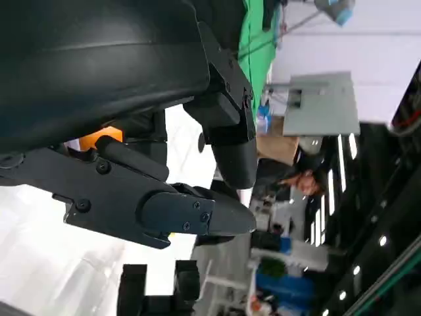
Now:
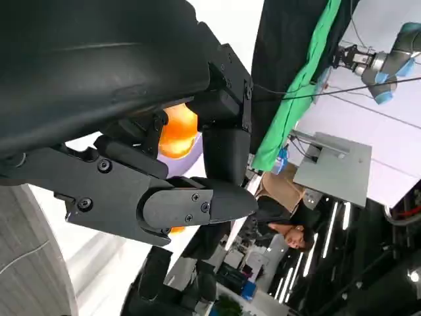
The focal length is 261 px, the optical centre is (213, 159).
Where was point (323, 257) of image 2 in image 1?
[343, 190]
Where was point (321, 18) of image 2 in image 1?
out of view
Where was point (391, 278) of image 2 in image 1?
[411, 186]
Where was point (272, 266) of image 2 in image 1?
[300, 215]
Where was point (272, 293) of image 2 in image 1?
[308, 239]
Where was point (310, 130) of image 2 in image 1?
[284, 77]
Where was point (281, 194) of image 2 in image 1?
[276, 151]
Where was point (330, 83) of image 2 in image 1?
[288, 22]
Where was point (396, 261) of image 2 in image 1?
[410, 169]
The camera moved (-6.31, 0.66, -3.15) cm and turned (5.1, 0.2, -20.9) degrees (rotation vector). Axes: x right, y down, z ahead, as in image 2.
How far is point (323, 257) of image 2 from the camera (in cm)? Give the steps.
Same point in image 1: (343, 190)
Lens distortion: small
Corrected for the turn = (343, 190) rotated by (-5.1, -0.2, 20.9) degrees = (321, 259)
Parallax in x = 321 − 323 = -2 px, too small to triangulate
Estimated depth ≈ 476.4 cm
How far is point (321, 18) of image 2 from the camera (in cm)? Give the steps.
Same point in image 1: out of view, so can't triangulate
Estimated depth ≈ 69.2 cm
